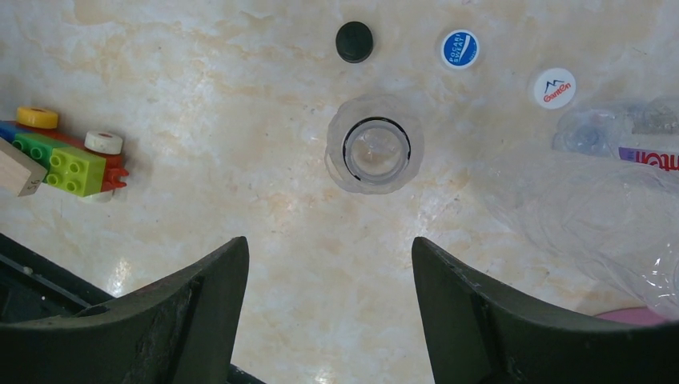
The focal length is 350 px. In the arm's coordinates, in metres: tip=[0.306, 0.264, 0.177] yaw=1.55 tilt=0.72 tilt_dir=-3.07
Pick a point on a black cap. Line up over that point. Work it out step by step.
Black cap: at (355, 41)
Spot straight below the gripper: (348, 190)
Error right in the image ≈ 0.005 m
Error up in the image ≈ 0.120 m
Image right, in the arm's axes = (cos(yaw), sin(yaw)) = (cos(1.55), sin(1.55)) = (0.021, 1.000)
Image up, in the arm's axes = (-sin(yaw), cos(yaw)) = (-1.000, 0.021)
Move = error right × image right + error up × image up = 0.005 × (0.021, 1.000) + 0.120 × (-1.000, 0.021) = (-0.120, 0.008) m
Target = tip + move = (0.306, 0.264) + (-0.120, 0.008) = (0.186, 0.272) m
Distance to move = √((-0.120)² + 0.008²) = 0.120 m
Already lined up (within 0.02 m)? 0.120 ≥ 0.02, so no
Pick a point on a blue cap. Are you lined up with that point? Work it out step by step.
Blue cap: at (460, 48)
Spot straight below the gripper: (348, 190)
Error right in the image ≈ 0.085 m
Error up in the image ≈ 0.113 m
Image right, in the arm's axes = (cos(yaw), sin(yaw)) = (cos(1.55), sin(1.55)) = (0.021, 1.000)
Image up, in the arm's axes = (-sin(yaw), cos(yaw)) = (-1.000, 0.021)
Move = error right × image right + error up × image up = 0.085 × (0.021, 1.000) + 0.113 × (-1.000, 0.021) = (-0.111, 0.087) m
Target = tip + move = (0.306, 0.264) + (-0.111, 0.087) = (0.195, 0.351) m
Distance to move = √((-0.111)² + 0.087²) = 0.141 m
Lined up (within 0.02 m)? 0.141 ≥ 0.02, so no
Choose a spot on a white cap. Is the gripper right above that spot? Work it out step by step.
White cap: at (553, 87)
Spot straight below the gripper: (348, 190)
Error right in the image ≈ 0.157 m
Error up in the image ≈ 0.085 m
Image right, in the arm's axes = (cos(yaw), sin(yaw)) = (cos(1.55), sin(1.55)) = (0.021, 1.000)
Image up, in the arm's axes = (-sin(yaw), cos(yaw)) = (-1.000, 0.021)
Move = error right × image right + error up × image up = 0.157 × (0.021, 1.000) + 0.085 × (-1.000, 0.021) = (-0.082, 0.159) m
Target = tip + move = (0.306, 0.264) + (-0.082, 0.159) = (0.224, 0.423) m
Distance to move = √((-0.082)² + 0.159²) = 0.179 m
Lined up (within 0.02 m)? 0.179 ≥ 0.02, so no
